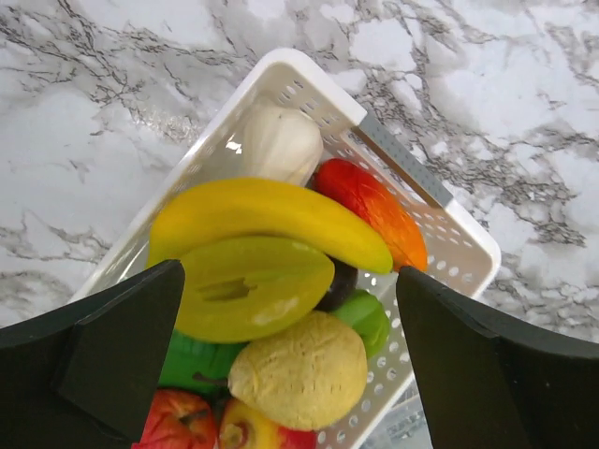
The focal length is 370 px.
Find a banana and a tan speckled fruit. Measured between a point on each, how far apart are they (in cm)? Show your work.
Banana: pixel (215, 210), depth ≈ 19.9 cm
Tan speckled fruit: pixel (302, 374), depth ≈ 20.7 cm
Gap across the image ≈ 10.4 cm
Depth gap = 20.7 - 19.9 = 0.8 cm
Straight-line distance = sqrt(gap across the image^2 + depth gap^2) = sqrt(10.4^2 + 0.8^2) = 10.4 cm
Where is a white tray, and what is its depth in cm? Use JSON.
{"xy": [464, 259], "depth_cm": 27.5}
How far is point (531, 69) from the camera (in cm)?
32.7
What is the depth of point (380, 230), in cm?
25.0
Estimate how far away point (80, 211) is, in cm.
26.5
